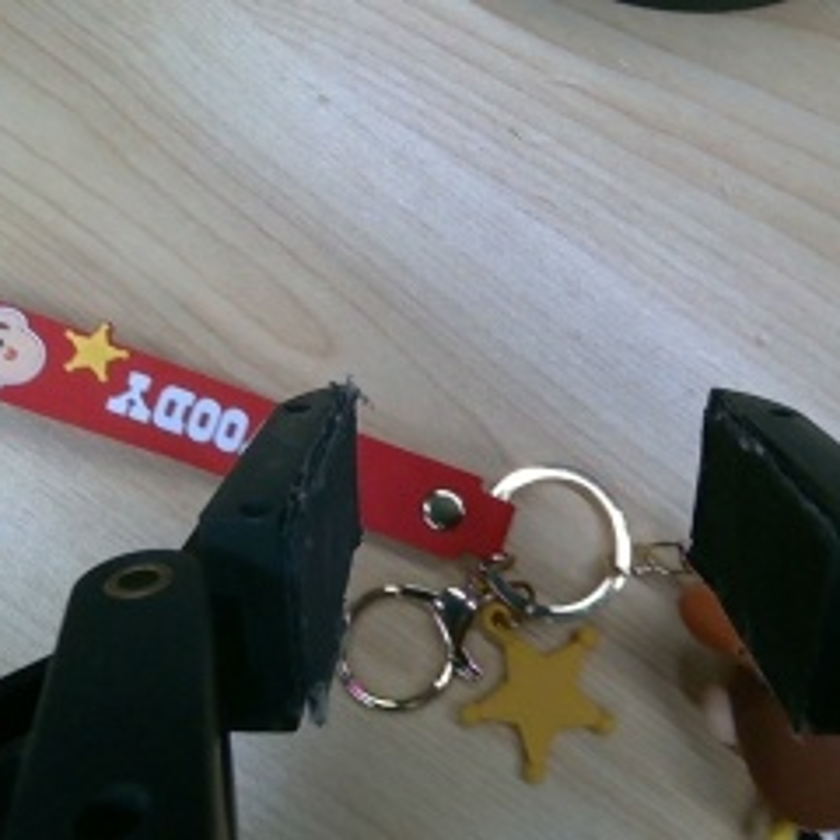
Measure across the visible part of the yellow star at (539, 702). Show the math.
Actual size ≈ 2.5 cm
Edge pixels: (521, 777), (554, 648)
Size in pixels = √((554 − 521)² + (777 − 648)²) = 133 px
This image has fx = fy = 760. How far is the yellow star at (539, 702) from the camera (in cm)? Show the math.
Depth = focal length × actual size / size in pixels = 760 × 2.5 / 133 = 14.3 cm
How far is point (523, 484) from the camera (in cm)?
15.2
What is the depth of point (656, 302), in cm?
16.0
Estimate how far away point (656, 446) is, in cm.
15.6
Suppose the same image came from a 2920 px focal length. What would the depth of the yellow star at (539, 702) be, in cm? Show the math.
Depth = focal length × actual size / size in pixels = 2920 × 2.5 / 133 = 54.9 cm
